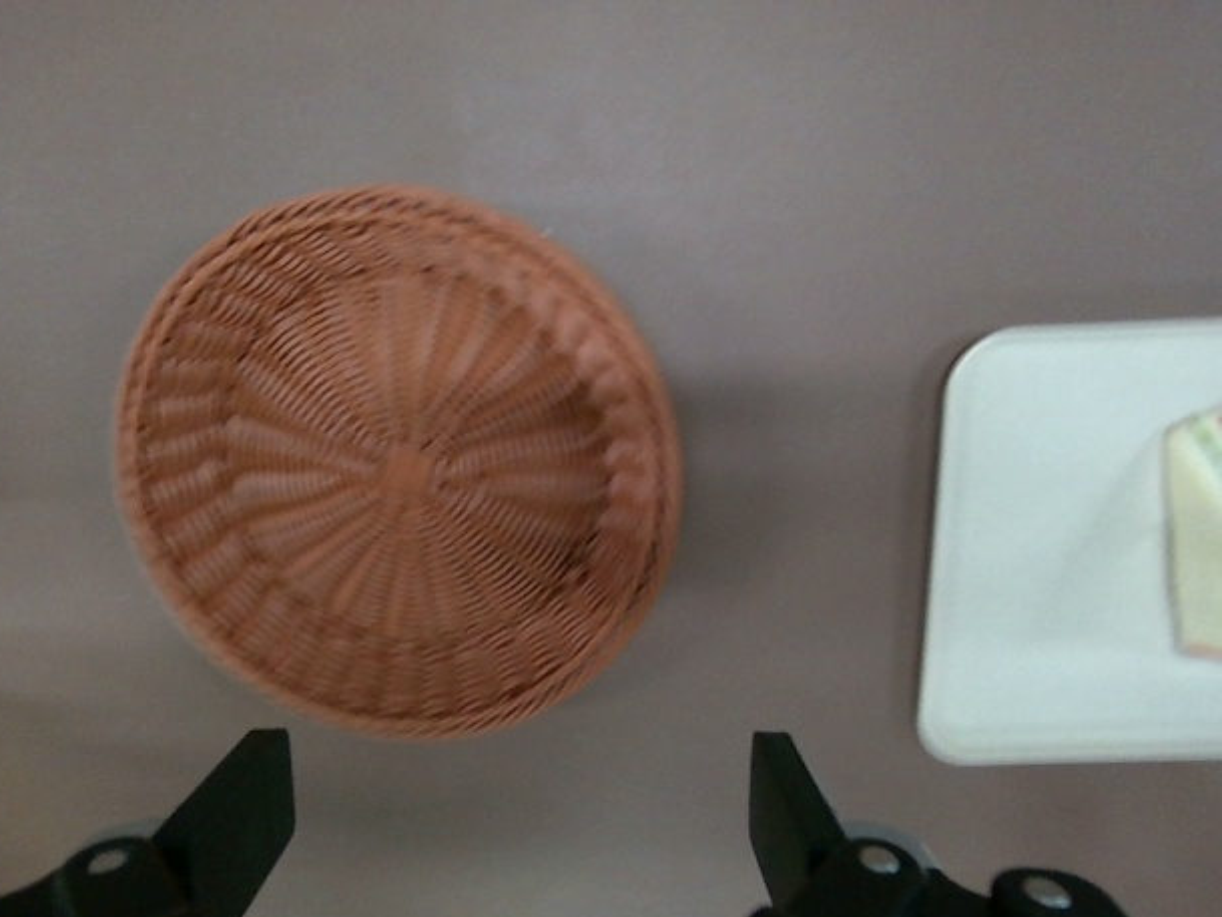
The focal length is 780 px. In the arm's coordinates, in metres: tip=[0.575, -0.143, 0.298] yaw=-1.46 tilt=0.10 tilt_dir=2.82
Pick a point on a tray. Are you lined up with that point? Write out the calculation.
Tray: pixel (1042, 604)
Where the gripper would land: (582, 456)
Error right in the picture ≈ 0.274 m
Error up in the picture ≈ -0.096 m
Picture right, in the arm's axes = (cos(yaw), sin(yaw)) = (cos(-1.46), sin(-1.46)) = (0.111, -0.994)
Picture up, in the arm's axes = (-sin(yaw), cos(yaw)) = (0.994, 0.111)
Move = error right × picture right + error up × picture up = 0.274 × (0.111, -0.994) + (-0.096) × (0.994, 0.111) = (-0.065, -0.283) m
New position = tip + move = (0.575, -0.143) + (-0.065, -0.283) = (0.510, -0.426) m
Length of the move = √((-0.065)² + (-0.283)²) = 0.290 m
Lined up (within 0.02 m)? 0.290 ≥ 0.02, so no
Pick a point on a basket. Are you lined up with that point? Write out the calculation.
Basket: pixel (402, 464)
Where the gripper would land: (582, 456)
Error right in the picture ≈ -0.101 m
Error up in the picture ≈ -0.005 m
Picture right, in the arm's axes = (cos(yaw), sin(yaw)) = (cos(-1.46), sin(-1.46)) = (0.111, -0.994)
Picture up, in the arm's axes = (-sin(yaw), cos(yaw)) = (0.994, 0.111)
Move = error right × picture right + error up × picture up = -0.101 × (0.111, -0.994) + (-0.005) × (0.994, 0.111) = (-0.016, 0.100) m
New position = tip + move = (0.575, -0.143) + (-0.016, 0.100) = (0.559, -0.043) m
Length of the move = √((-0.016)² + 0.100²) = 0.101 m
Lined up (within 0.02 m)? 0.101 ≥ 0.02, so no
